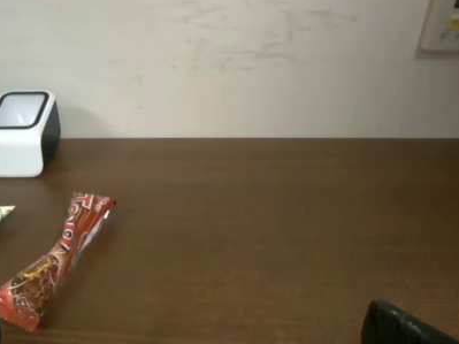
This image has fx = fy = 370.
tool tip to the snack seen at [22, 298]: 25.3cm
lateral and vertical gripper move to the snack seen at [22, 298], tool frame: left by 12.9cm / down by 14.3cm
